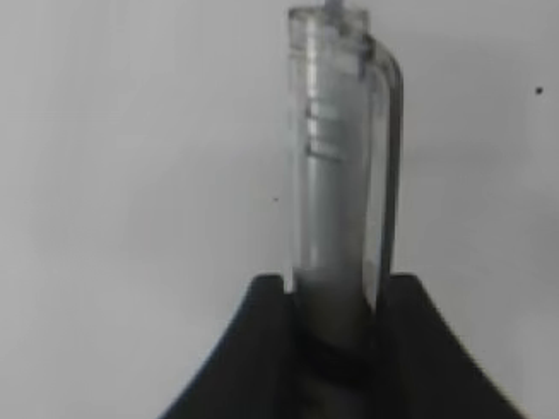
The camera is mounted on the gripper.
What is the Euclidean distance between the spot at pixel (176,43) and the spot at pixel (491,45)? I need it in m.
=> The Euclidean distance from the spot at pixel (176,43) to the spot at pixel (491,45) measures 0.059 meters.
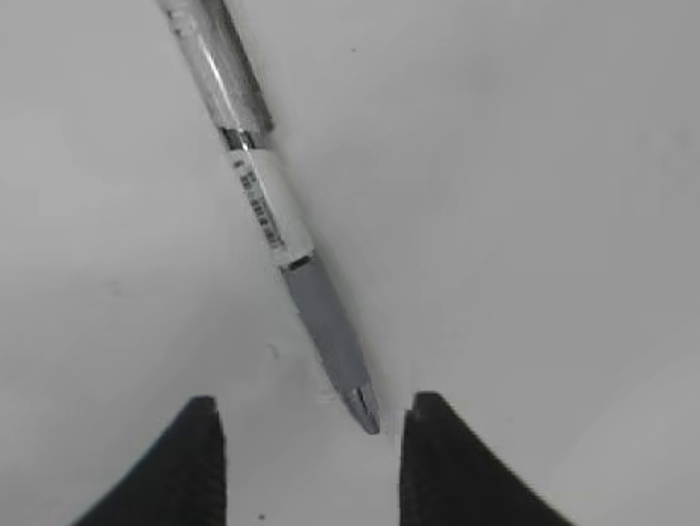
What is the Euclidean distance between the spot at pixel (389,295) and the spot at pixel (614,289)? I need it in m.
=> The Euclidean distance from the spot at pixel (389,295) to the spot at pixel (614,289) measures 0.064 meters.
